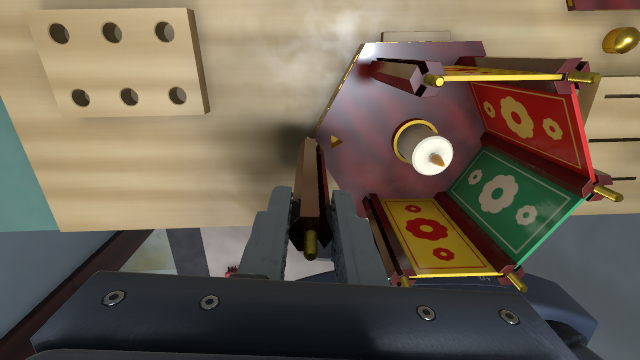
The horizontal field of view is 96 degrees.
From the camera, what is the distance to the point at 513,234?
24.1 cm

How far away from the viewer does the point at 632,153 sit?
1.137 feet

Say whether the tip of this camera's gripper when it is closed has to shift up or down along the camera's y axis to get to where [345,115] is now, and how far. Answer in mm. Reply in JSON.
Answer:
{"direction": "up", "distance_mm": 81}

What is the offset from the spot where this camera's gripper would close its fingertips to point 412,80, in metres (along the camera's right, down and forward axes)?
(0.058, -0.071, 0.004)

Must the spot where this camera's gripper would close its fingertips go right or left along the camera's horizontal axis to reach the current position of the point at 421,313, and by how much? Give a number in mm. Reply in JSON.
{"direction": "right", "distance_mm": 29}

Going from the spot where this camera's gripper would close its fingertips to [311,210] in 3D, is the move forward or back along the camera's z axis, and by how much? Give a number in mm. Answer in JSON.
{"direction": "back", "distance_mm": 26}

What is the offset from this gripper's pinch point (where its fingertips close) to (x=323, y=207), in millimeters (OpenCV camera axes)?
(7, 1, -15)

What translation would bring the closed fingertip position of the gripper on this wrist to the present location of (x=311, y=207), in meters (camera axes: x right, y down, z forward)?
(0.001, 0.000, -0.024)

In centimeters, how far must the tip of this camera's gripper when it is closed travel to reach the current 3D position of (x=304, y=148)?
7.3

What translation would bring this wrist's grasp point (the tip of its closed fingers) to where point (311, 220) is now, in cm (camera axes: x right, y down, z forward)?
(0.1, 0.5, -3.1)

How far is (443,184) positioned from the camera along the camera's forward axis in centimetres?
34.1

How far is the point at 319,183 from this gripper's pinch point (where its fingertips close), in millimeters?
20

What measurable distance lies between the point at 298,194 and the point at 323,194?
1.4cm

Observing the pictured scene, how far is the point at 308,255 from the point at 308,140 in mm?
141

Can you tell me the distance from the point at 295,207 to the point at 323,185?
29 mm

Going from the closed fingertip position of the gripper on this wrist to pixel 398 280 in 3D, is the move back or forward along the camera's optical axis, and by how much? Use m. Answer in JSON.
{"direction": "forward", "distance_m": 0.064}

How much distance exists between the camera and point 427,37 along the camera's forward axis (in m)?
0.298

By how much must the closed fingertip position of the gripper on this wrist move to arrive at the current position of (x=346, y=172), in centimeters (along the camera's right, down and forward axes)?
(3.5, -2.2, 16.8)

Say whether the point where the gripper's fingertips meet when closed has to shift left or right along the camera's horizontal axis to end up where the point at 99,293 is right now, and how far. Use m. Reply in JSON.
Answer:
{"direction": "left", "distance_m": 0.044}

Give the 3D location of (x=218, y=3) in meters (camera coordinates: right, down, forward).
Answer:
(-0.101, -0.176, 0.290)
